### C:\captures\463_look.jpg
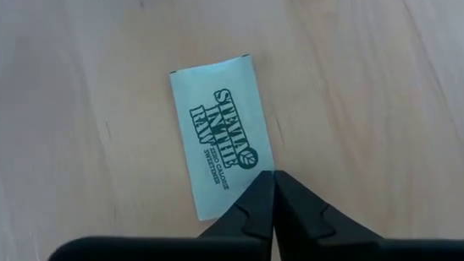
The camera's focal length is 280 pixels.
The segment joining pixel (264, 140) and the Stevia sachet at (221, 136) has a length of 1.5 cm.
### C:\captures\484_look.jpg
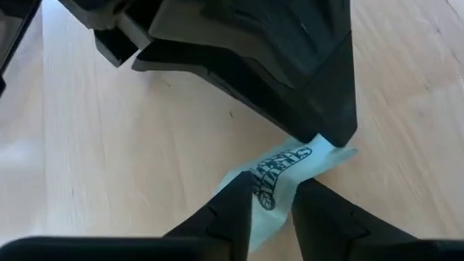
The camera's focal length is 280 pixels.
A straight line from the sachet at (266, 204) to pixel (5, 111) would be 24.5 cm long.
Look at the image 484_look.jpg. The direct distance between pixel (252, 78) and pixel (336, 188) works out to 6.0 cm.
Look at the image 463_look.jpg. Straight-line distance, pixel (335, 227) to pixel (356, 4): 7.9 cm.
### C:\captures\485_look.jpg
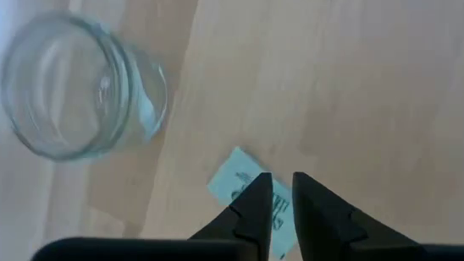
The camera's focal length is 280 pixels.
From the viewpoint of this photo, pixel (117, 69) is 17.5 cm away.
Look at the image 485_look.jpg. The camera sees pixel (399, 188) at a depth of 14.3 cm.
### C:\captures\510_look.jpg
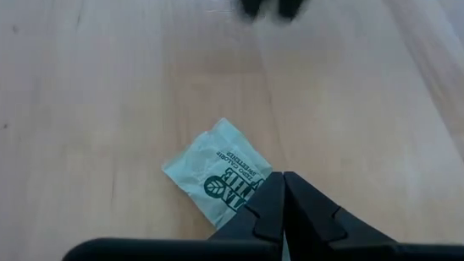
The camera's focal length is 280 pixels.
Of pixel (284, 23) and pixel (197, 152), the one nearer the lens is pixel (197, 152).
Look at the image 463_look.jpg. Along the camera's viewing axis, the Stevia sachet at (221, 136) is 9.8 cm out.
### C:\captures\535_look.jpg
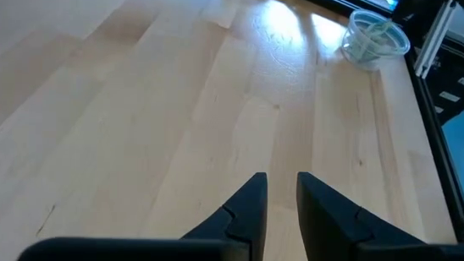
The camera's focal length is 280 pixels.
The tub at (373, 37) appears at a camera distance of 44.2 cm.
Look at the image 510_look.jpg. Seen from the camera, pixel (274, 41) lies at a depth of 12.9 cm.
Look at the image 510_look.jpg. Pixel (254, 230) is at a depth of 6.1 cm.
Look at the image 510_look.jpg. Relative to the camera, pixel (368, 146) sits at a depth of 11.4 cm.
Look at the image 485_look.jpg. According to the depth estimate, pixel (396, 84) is 14.2 cm from the camera.
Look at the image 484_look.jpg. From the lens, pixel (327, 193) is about 8.2 cm away.
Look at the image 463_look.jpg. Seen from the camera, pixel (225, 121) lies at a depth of 9.9 cm.
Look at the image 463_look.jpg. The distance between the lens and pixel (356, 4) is 9.6 cm.
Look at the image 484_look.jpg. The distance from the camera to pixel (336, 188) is 11.4 cm.
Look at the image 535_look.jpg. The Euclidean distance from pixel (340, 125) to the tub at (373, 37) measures 19.5 cm.
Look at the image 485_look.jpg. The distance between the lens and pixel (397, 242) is 5.3 cm.
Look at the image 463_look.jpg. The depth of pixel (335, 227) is 6.1 cm.
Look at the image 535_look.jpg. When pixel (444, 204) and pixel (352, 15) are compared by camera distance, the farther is pixel (352, 15).
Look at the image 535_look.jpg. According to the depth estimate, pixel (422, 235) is 28.6 cm from the camera.
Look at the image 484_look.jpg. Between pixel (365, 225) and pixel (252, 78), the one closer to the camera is pixel (365, 225).
